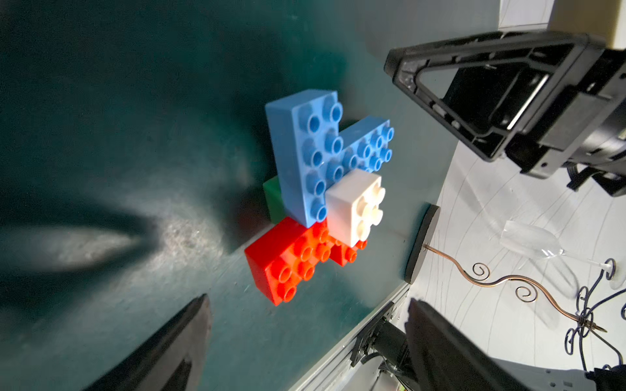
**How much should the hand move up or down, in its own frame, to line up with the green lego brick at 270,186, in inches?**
Up 1.1in

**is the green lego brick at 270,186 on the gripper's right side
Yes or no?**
No

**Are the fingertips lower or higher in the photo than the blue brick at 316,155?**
Lower

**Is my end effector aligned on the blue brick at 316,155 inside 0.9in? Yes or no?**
No

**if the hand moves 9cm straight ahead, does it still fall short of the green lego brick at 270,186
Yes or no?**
No

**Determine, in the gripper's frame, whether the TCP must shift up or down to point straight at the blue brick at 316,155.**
Up

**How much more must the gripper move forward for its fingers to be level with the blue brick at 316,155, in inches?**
1.7in

